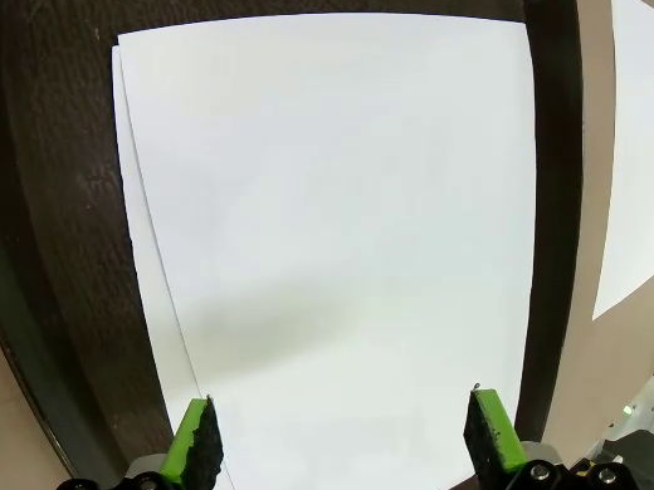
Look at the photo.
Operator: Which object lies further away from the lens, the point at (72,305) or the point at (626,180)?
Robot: point at (626,180)
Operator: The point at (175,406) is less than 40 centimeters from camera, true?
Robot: yep
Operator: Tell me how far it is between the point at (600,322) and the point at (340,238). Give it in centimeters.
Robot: 33.5
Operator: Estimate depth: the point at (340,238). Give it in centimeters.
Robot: 19.1
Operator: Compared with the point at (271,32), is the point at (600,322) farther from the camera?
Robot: yep
